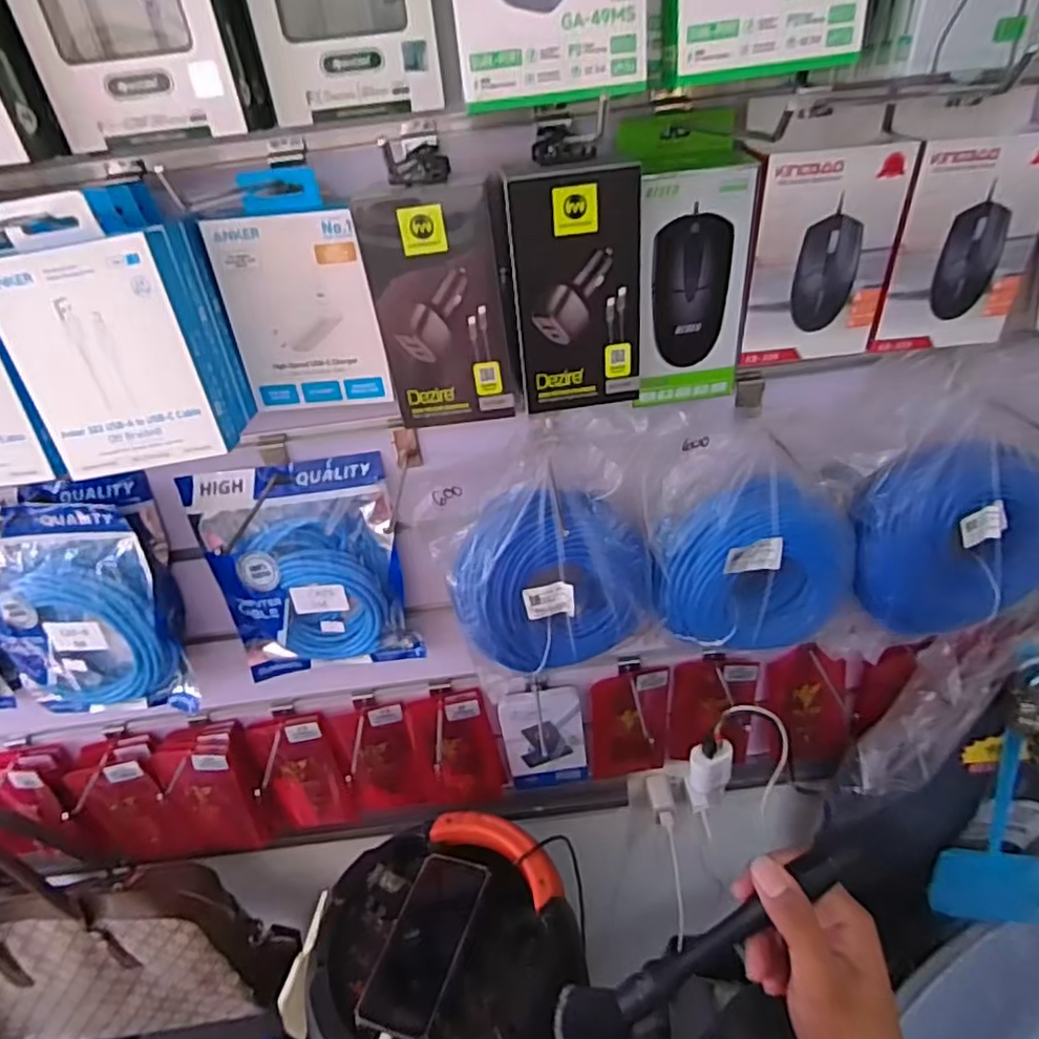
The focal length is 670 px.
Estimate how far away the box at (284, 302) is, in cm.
46.0
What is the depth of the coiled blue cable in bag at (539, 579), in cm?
59.9
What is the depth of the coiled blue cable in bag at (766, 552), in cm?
59.8
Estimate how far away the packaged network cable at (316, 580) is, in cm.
62.6
